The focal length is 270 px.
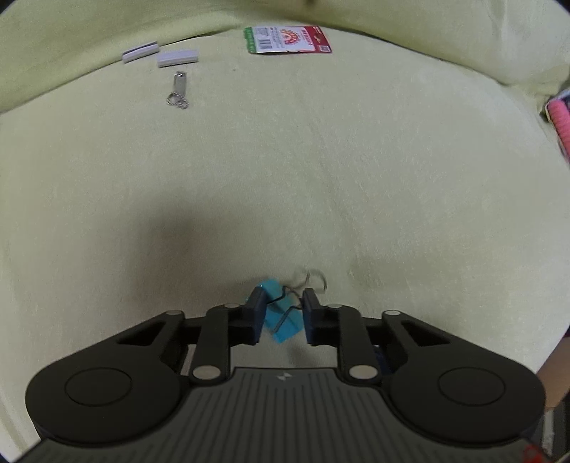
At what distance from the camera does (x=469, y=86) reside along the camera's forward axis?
1.163ft

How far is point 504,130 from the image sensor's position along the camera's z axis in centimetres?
33.3

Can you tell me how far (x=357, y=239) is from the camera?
21.7 cm

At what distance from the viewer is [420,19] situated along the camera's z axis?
28.4 centimetres

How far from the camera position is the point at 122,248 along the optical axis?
0.18 meters

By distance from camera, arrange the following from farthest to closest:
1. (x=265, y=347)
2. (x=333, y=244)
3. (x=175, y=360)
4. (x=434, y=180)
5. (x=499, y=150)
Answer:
(x=499, y=150) > (x=434, y=180) > (x=333, y=244) > (x=265, y=347) > (x=175, y=360)

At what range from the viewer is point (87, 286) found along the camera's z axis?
0.532 ft

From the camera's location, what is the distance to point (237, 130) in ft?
0.75

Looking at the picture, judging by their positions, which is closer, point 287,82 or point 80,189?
point 80,189

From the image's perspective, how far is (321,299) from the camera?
0.20m

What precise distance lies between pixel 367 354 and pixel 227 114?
234 millimetres

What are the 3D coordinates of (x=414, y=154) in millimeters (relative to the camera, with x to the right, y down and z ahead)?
(140, -82, 263)

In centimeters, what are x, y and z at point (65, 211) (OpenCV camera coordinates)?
(-19.6, -1.5, 17.5)

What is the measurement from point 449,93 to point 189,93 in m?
0.38

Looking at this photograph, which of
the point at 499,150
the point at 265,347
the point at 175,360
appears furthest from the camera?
the point at 499,150

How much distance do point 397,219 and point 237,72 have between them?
0.746 feet

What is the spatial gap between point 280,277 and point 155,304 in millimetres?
95

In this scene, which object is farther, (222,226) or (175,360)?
(222,226)

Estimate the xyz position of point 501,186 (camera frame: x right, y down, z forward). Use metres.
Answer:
(0.301, -0.060, 0.282)

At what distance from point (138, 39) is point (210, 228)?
0.882 feet

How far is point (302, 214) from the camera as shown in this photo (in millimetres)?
215

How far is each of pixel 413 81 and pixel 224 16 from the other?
28.0 cm

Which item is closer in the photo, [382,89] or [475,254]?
[475,254]
